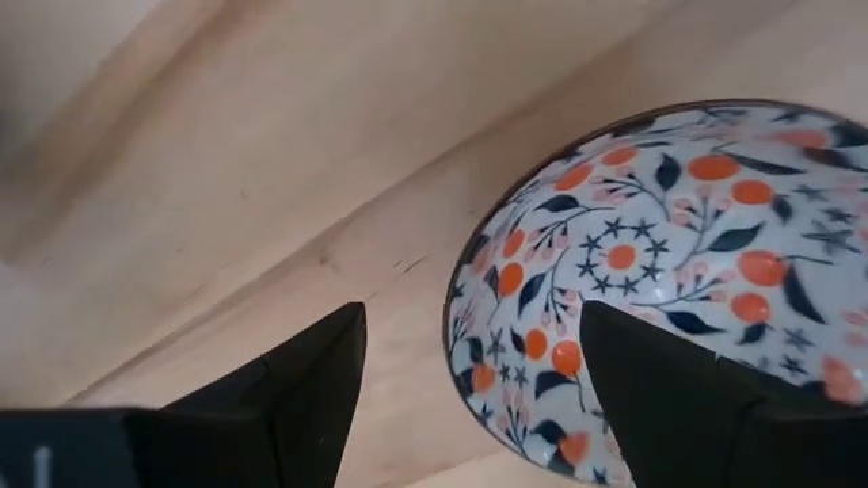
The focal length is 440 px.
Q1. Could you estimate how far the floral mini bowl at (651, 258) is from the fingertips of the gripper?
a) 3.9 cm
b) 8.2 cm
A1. b

